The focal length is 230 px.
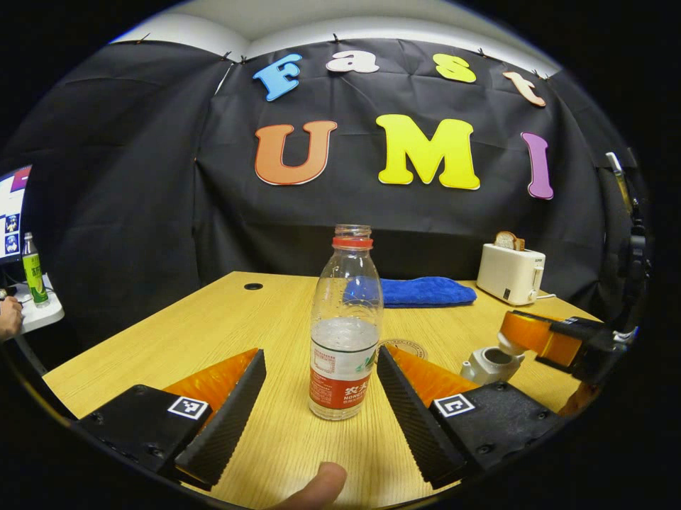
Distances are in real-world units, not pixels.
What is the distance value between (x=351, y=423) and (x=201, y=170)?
928 millimetres

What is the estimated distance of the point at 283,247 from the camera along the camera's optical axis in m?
0.718

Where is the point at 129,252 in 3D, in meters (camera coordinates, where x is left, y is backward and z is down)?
(0.648, -0.474, -0.015)

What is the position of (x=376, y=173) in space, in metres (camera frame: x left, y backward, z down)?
(-0.113, -0.649, -0.284)

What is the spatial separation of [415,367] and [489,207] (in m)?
0.716

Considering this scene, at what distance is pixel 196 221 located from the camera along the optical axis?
70.2cm

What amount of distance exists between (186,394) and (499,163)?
0.915 metres

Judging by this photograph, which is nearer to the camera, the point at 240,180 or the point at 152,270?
the point at 152,270

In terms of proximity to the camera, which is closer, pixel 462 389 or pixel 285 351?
pixel 462 389

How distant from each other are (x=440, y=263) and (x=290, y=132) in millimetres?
713

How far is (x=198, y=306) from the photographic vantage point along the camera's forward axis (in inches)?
16.25

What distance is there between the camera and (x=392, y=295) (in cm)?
48.8

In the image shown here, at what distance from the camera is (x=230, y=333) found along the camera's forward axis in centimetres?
32.4

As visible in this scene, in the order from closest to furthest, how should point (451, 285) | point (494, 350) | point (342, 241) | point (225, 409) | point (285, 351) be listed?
1. point (225, 409)
2. point (342, 241)
3. point (494, 350)
4. point (285, 351)
5. point (451, 285)

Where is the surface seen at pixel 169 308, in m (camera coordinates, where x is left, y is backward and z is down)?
(0.368, -0.377, 0.131)

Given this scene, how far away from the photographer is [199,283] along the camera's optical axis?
2.383 feet

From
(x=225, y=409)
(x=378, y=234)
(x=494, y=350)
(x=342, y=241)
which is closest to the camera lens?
(x=225, y=409)

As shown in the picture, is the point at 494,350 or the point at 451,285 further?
the point at 451,285

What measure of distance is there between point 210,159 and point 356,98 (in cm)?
59.5

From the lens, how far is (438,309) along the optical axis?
0.463m

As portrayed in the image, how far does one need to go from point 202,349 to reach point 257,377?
0.737ft

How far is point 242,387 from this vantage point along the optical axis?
0.089 m

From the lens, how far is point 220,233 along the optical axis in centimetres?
73.1
